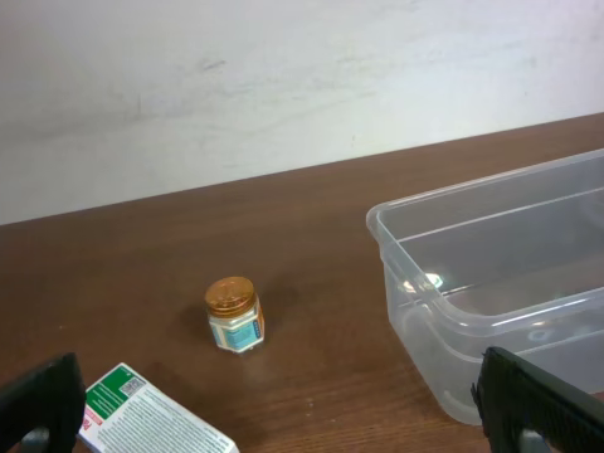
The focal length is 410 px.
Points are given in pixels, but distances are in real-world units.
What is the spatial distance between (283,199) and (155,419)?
13.64 inches

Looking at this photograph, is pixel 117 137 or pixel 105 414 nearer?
pixel 105 414

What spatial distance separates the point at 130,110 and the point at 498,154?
51.9 centimetres

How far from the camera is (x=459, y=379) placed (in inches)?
9.09

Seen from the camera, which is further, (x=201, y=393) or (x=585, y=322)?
(x=201, y=393)

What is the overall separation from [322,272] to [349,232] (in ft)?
0.251

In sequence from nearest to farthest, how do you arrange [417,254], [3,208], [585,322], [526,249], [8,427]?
[8,427] → [585,322] → [417,254] → [526,249] → [3,208]

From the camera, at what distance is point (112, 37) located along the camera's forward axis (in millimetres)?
514

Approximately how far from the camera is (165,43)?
525 mm

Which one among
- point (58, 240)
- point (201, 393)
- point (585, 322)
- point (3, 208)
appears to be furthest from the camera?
point (3, 208)

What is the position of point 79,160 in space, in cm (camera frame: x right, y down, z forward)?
(-32.7, -9.7, 58.7)

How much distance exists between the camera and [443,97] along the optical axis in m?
0.610

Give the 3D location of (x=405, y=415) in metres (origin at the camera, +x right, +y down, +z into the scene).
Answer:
(0.068, 0.124, 0.269)

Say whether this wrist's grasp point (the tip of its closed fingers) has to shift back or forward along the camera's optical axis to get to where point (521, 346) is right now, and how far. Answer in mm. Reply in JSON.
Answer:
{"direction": "forward", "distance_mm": 124}

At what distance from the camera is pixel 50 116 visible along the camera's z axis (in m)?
0.551

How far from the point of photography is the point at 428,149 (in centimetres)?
63.2

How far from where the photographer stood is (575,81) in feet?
2.039

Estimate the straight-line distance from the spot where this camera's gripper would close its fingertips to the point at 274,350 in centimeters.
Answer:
24.7

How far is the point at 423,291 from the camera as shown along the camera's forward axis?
22.6cm

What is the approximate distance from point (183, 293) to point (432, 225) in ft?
0.816

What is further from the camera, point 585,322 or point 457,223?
point 457,223

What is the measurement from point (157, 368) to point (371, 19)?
1.616 ft

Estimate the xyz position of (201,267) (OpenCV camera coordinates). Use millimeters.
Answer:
(-111, 45, 447)

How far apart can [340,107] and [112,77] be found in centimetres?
31.7

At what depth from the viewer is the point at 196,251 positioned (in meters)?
0.477

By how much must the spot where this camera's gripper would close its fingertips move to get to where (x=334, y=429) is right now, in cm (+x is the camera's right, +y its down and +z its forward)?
(2.6, 9.9, 17.2)

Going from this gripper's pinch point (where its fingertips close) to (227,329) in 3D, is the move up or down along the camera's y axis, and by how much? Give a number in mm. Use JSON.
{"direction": "down", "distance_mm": 46}
